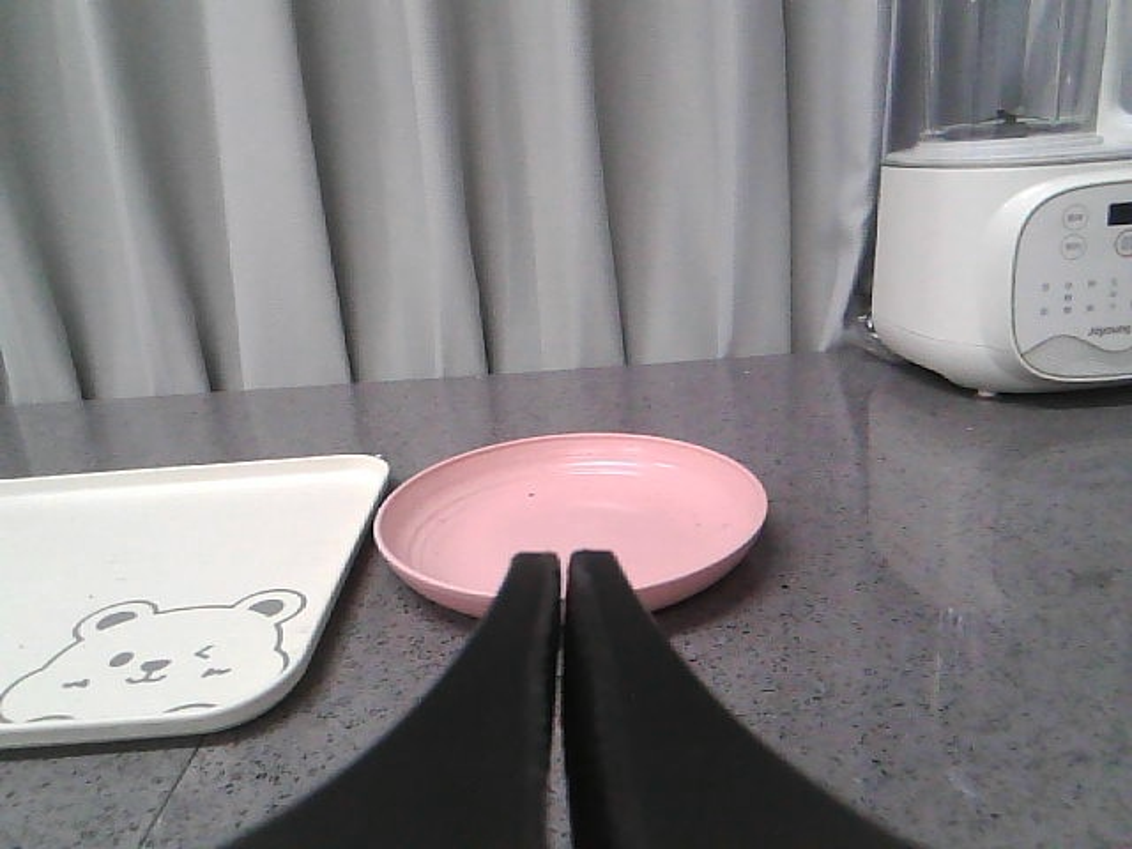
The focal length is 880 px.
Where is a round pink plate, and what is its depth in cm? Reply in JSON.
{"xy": [669, 504], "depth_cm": 49.0}
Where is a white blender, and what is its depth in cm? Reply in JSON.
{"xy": [1003, 216], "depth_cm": 58.9}
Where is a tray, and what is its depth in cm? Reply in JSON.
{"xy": [167, 600], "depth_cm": 43.2}
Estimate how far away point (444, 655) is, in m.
0.38
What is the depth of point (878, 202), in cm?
74.2
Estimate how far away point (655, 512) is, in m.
0.49
